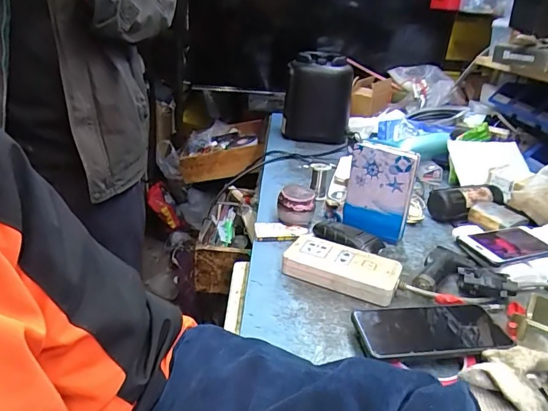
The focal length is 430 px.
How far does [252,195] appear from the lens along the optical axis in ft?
3.498

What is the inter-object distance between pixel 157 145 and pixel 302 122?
1.158m

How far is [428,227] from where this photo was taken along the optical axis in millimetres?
743

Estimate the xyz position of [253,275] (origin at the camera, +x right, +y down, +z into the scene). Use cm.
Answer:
(-2.7, 9.3, 57.4)

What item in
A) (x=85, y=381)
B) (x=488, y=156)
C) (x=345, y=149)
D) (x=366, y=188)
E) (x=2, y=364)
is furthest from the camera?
(x=345, y=149)

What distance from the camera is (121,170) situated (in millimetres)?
995

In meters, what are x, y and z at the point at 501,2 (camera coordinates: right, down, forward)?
(0.569, -0.509, 1.050)

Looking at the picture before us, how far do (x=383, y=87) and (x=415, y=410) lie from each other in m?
1.264

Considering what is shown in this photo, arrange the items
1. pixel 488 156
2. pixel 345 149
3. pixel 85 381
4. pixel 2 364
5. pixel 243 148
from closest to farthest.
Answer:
pixel 2 364, pixel 85 381, pixel 488 156, pixel 345 149, pixel 243 148

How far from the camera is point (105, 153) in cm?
95.6

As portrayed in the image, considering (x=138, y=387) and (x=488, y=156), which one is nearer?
(x=138, y=387)

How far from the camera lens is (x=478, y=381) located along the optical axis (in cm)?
38.6

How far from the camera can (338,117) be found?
1.237m

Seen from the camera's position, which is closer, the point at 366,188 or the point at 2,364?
the point at 2,364

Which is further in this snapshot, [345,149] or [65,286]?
[345,149]

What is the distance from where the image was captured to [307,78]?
109.9 cm

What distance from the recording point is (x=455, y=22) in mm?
1316

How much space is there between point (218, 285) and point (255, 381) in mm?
529

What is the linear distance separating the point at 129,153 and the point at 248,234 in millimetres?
370

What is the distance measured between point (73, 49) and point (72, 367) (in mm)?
739

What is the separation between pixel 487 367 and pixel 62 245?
36.1cm

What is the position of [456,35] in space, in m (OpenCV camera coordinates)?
(0.601, -0.557, 1.384)

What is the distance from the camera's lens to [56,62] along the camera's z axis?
0.825 metres
